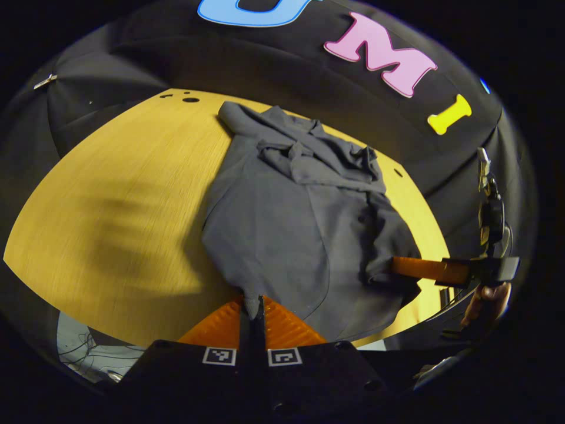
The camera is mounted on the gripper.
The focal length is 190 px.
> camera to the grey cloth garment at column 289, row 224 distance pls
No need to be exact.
About 25 cm.
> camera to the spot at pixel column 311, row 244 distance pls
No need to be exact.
About 24 cm.
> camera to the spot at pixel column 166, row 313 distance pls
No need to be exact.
About 12 cm.
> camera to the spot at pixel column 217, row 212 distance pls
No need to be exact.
About 20 cm.
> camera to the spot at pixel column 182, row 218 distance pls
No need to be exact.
About 20 cm.
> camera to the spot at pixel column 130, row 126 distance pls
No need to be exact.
About 27 cm.
